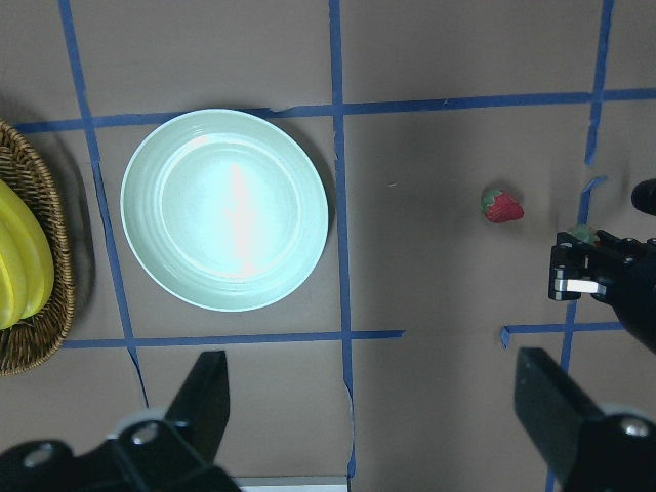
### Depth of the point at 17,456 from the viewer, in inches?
3.6 inches

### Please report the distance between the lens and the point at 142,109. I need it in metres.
0.448 metres

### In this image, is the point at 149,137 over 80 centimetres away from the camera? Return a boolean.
False

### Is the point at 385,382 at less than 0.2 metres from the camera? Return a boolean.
False

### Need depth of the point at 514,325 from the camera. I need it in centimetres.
51.3 centimetres

